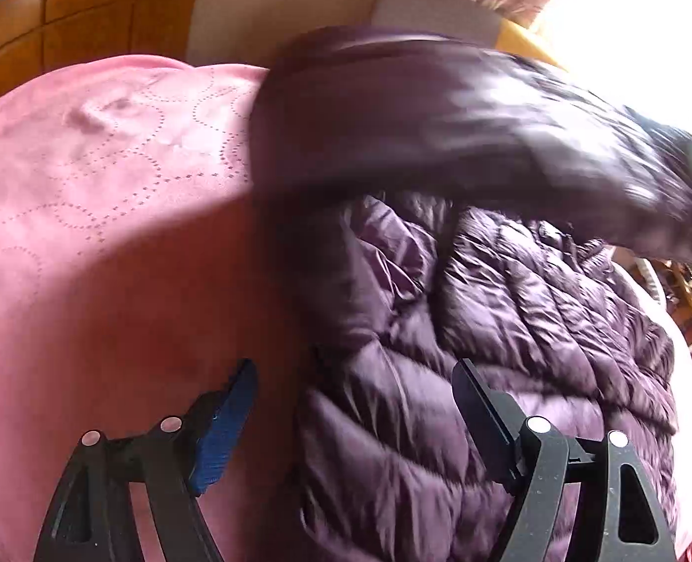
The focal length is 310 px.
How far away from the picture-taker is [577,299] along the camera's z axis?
24.5 cm

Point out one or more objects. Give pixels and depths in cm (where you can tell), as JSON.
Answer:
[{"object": "bright curtained window", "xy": [654, 19]}, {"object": "dark purple quilted puffer jacket", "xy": [480, 350], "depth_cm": 17.9}, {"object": "pink bedcover", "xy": [82, 192]}]

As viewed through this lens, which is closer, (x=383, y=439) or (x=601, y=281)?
(x=383, y=439)

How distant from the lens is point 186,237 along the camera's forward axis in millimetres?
187

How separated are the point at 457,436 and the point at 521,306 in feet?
0.413

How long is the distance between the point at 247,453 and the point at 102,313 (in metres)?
0.116

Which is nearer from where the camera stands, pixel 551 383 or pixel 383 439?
pixel 383 439

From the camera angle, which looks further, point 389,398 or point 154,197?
point 154,197

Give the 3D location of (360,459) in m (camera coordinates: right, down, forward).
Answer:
(0.006, 0.078, 0.120)

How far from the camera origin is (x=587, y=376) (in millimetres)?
183

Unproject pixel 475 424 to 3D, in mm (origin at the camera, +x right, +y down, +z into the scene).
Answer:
(41, 45, 84)

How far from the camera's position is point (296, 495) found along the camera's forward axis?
0.361ft

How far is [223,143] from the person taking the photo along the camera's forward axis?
10.22 inches

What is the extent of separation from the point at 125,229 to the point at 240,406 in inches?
6.60

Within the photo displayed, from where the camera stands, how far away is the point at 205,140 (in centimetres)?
25.8

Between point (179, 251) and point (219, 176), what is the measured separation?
0.083m

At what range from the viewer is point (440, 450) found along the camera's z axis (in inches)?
5.08

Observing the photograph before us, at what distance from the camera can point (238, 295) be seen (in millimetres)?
173
